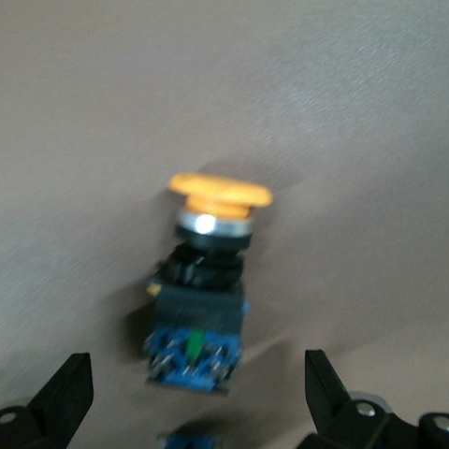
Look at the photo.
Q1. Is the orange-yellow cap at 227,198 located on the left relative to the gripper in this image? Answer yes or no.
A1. no

